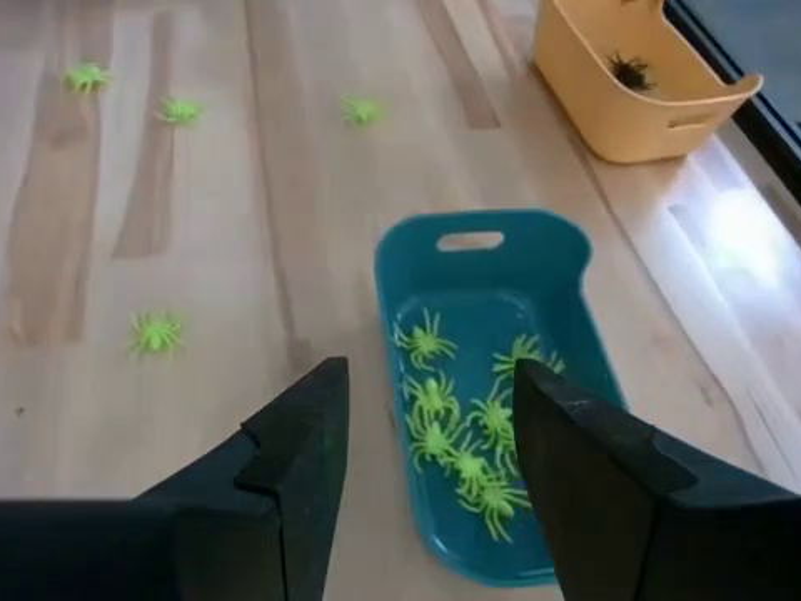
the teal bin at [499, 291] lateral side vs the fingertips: Right
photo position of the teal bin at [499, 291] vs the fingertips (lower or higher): Higher
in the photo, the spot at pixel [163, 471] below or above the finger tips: Below
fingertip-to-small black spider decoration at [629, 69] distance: 15.8in
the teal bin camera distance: 11.4in
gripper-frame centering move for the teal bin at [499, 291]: Right by 1.8in, down by 1.7in
